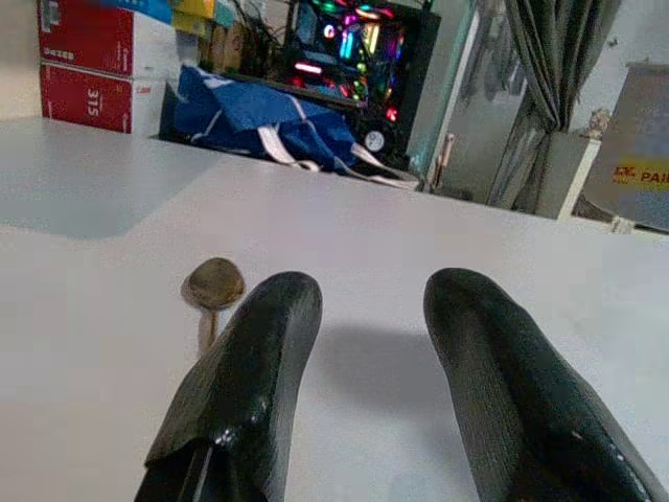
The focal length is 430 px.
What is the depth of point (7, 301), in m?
0.245
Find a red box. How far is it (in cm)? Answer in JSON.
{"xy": [106, 101], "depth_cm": 69.4}
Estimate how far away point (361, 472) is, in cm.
18.6
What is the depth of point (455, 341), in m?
0.088
